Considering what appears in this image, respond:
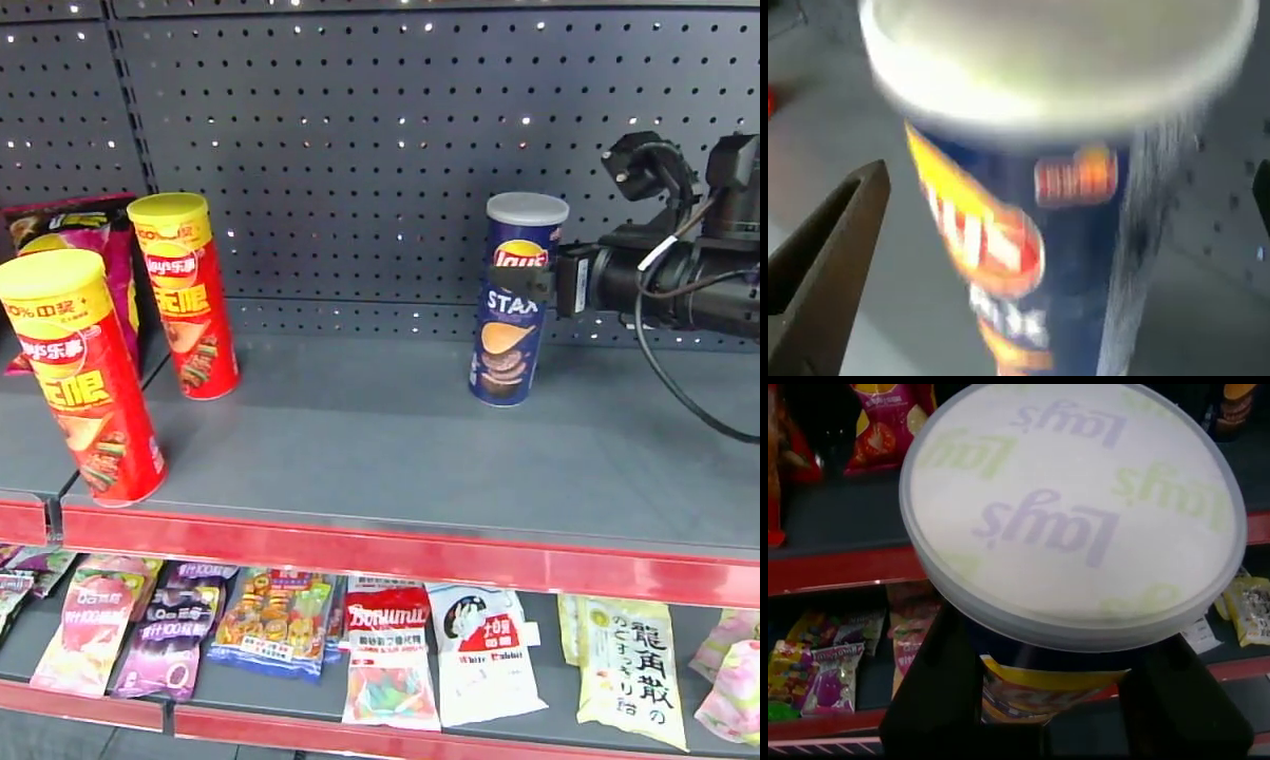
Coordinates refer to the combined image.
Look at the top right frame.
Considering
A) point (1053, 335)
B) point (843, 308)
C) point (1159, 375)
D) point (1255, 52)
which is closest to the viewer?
point (843, 308)

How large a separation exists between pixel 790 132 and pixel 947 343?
21.8 centimetres

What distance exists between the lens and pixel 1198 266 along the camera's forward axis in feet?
0.915

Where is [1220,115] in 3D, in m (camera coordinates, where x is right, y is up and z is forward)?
(0.095, 0.034, 0.221)

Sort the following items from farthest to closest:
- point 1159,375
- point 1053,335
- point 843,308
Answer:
point 1159,375 > point 1053,335 > point 843,308

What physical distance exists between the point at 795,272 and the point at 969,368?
0.586 feet

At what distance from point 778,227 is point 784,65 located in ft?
0.590

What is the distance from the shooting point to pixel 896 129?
36.6 cm

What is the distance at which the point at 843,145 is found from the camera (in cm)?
35.8

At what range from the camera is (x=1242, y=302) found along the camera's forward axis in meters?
0.263

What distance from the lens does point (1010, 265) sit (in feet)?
0.336

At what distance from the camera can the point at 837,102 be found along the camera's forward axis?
390mm

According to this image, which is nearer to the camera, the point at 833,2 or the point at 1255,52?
the point at 1255,52

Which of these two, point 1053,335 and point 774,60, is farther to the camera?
point 774,60

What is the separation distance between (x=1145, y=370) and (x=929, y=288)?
0.128 meters

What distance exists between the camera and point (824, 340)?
88 millimetres

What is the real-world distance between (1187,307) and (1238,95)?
0.121 meters

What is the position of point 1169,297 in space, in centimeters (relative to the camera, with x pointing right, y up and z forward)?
(8.7, -6.3, 26.8)

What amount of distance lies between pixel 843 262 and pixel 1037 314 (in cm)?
4.7

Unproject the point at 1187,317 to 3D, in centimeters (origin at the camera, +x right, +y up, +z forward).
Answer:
(9.5, -7.2, 26.0)

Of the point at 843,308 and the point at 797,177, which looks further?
the point at 797,177

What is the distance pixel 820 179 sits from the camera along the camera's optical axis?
0.337 m

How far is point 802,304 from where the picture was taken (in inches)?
3.14
